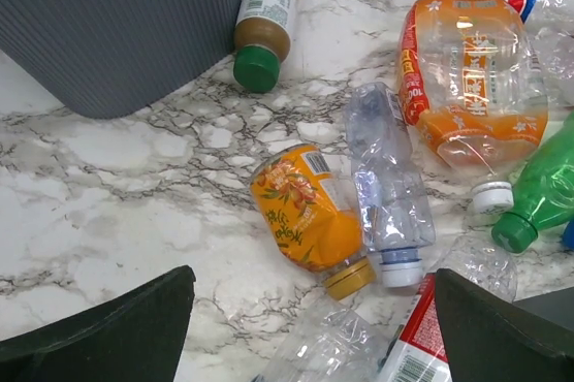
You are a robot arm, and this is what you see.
> Of right or left, which half of the picture lacks the green bottle seen at (570, 170)?
Left.
> Trimming the image from the bottom edge upward, which of the green bottle seen at (570, 170) or the blue-capped bottle seen at (561, 2) stays visible longer?
The blue-capped bottle.
